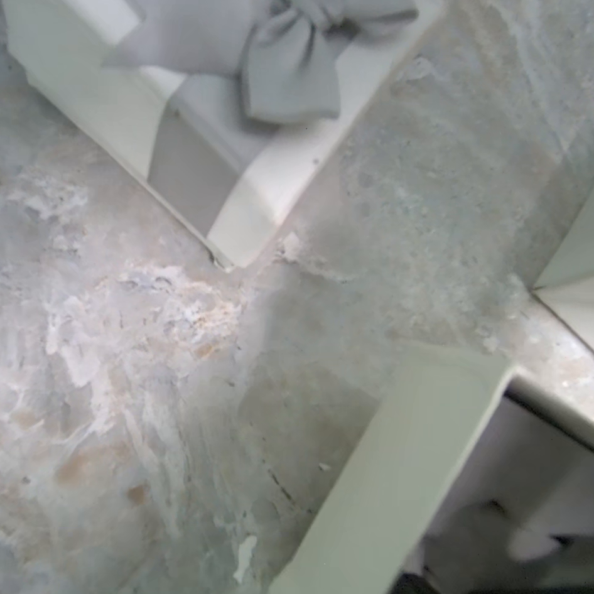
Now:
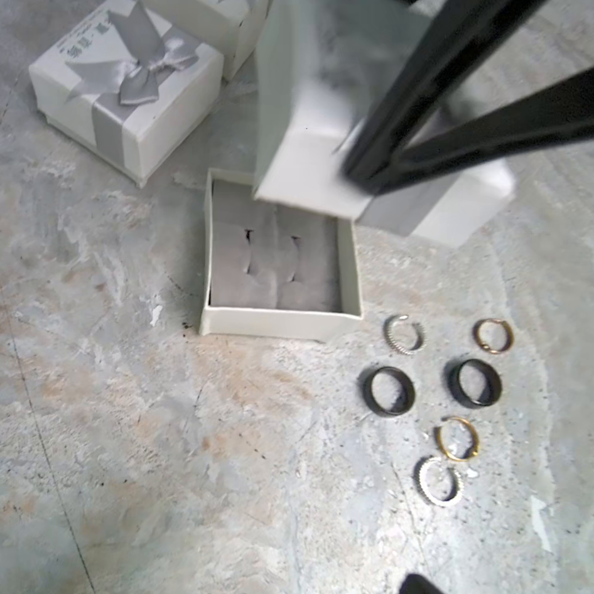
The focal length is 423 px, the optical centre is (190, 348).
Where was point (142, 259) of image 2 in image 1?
[221, 429]
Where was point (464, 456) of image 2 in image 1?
out of view
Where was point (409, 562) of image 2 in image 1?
out of view
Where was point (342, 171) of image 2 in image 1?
moved
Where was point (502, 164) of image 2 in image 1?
moved
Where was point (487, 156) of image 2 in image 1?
moved
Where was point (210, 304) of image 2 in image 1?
out of view
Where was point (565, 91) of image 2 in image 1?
moved
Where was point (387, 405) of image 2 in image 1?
out of view
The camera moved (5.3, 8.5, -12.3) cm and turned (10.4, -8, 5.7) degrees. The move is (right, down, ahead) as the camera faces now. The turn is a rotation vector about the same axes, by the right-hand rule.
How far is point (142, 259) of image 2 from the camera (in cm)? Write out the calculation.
Same point in image 1: (221, 429)
Lens distortion: small
With the camera's turn undone = (221, 429) rotated by (-10.4, 8, -5.7) degrees = (297, 508)
Parallax in y = 508 - 259 = 249 px
Pixels from centre = 508 - 348 = 160 px
Depth = (focal length * move down - pixels from centre * move ahead) / parallax = (423 * 8.5 - 160 * (-12.3)) / 249 = (3595.5 - (-1968)) / 249 = 5563.5 / 249 = 22.3 cm
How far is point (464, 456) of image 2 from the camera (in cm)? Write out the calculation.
Same point in image 1: out of view, so can't triangulate
Depth by eye ~ 20.4 cm
